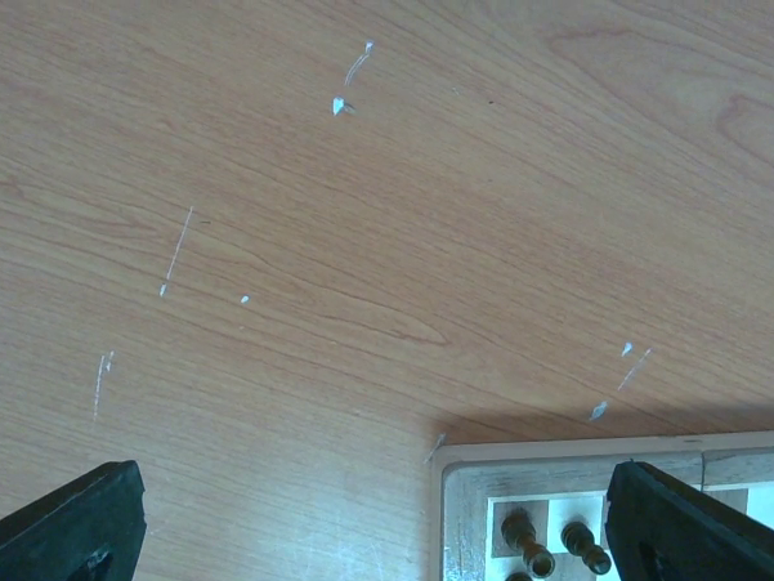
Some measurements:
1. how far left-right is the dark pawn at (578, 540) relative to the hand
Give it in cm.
Right by 10.3 cm.
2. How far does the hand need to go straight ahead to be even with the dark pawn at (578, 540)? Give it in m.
0.110 m.
